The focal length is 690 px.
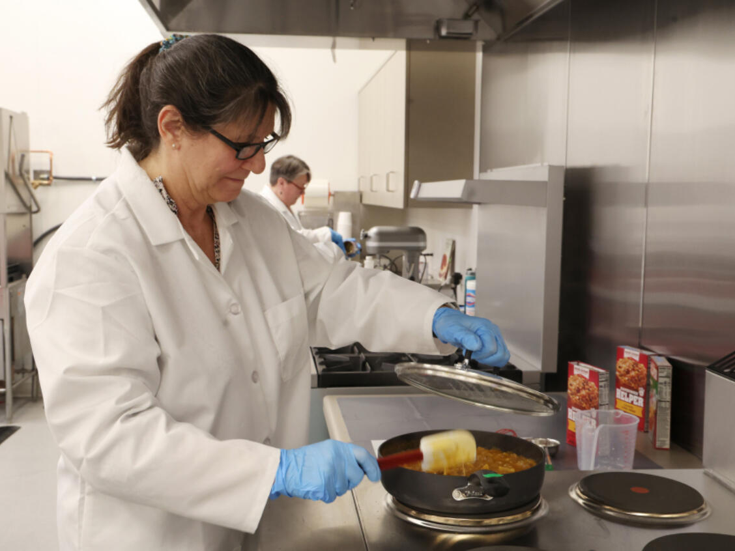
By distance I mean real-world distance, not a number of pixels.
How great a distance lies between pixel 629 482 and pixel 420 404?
0.79 meters

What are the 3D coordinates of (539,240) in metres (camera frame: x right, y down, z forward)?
(0.47, -0.10, 1.86)

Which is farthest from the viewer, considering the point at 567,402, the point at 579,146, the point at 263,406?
the point at 579,146

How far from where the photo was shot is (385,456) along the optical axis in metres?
1.07

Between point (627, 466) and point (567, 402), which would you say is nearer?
point (627, 466)

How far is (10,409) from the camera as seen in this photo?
4165mm

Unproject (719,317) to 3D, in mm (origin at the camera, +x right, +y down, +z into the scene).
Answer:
(665, 79, 1293)

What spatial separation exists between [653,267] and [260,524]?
100 centimetres

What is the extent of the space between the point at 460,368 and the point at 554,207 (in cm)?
82

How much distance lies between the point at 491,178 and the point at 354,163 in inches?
135

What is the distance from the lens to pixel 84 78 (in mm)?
5161

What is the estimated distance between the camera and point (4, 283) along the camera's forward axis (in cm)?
423

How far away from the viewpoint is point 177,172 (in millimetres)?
1199

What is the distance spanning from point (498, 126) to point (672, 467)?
1489mm

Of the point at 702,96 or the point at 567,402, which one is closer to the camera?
the point at 702,96

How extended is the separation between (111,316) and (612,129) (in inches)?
49.5

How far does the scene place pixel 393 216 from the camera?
5338mm

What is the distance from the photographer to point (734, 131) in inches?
48.6

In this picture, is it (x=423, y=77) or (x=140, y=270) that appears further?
(x=423, y=77)

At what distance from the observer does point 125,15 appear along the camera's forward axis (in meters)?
5.15

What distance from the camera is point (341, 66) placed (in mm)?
5510

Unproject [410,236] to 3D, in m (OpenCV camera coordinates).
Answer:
(0.21, -0.19, 3.33)

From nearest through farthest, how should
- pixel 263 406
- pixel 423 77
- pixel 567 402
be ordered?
1. pixel 263 406
2. pixel 567 402
3. pixel 423 77
